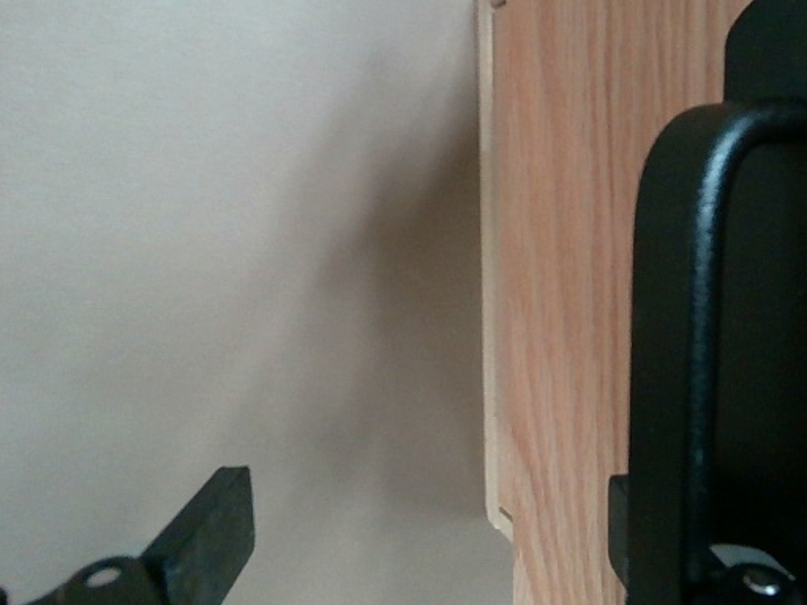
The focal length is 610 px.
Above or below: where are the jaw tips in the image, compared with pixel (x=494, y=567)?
In the image, the jaw tips are above pixel (x=494, y=567).
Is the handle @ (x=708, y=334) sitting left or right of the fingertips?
It's right for the handle @ (x=708, y=334).
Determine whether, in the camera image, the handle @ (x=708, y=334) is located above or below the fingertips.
The handle @ (x=708, y=334) appears above the fingertips in the camera image.
